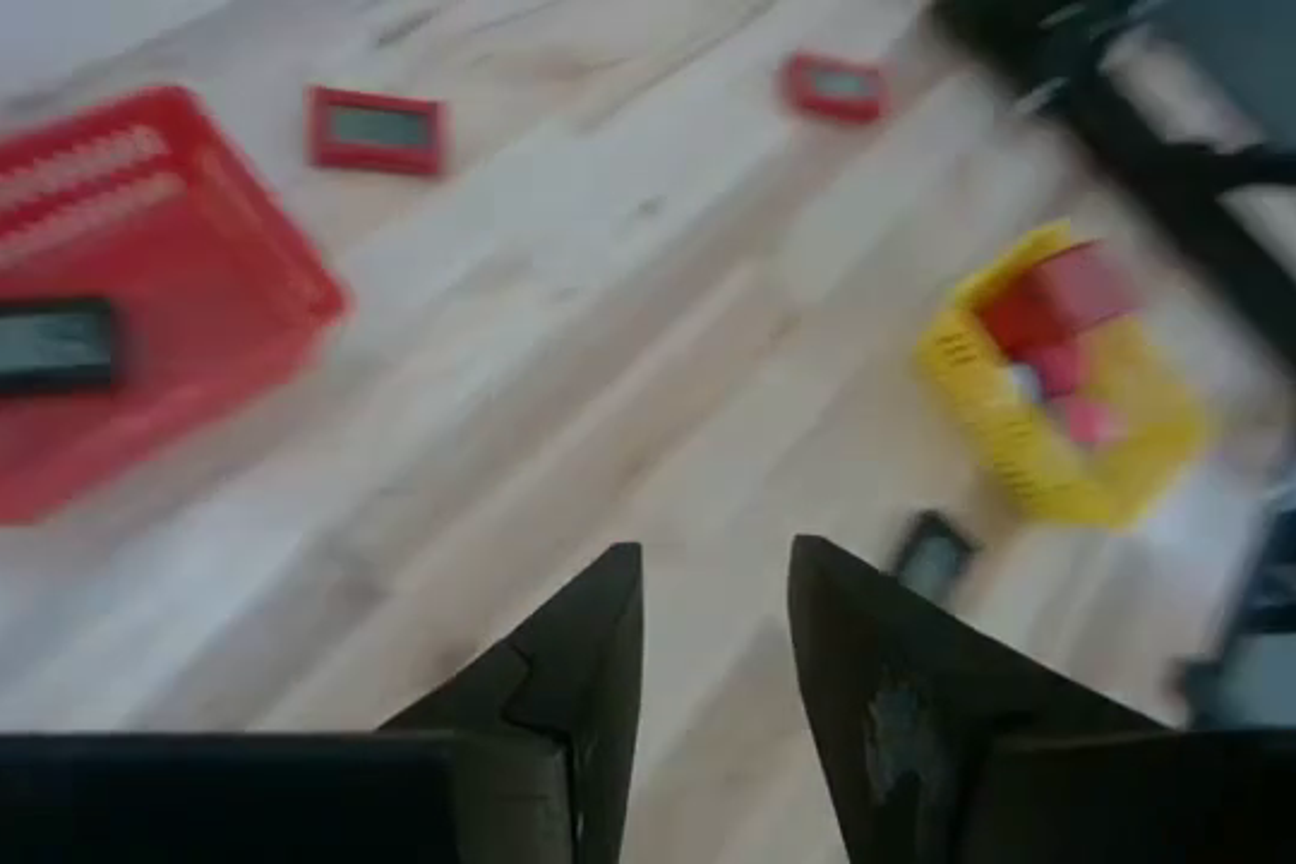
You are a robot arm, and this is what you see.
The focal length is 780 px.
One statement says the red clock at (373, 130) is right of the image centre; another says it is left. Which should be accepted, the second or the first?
The second.

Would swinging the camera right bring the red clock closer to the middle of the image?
No.

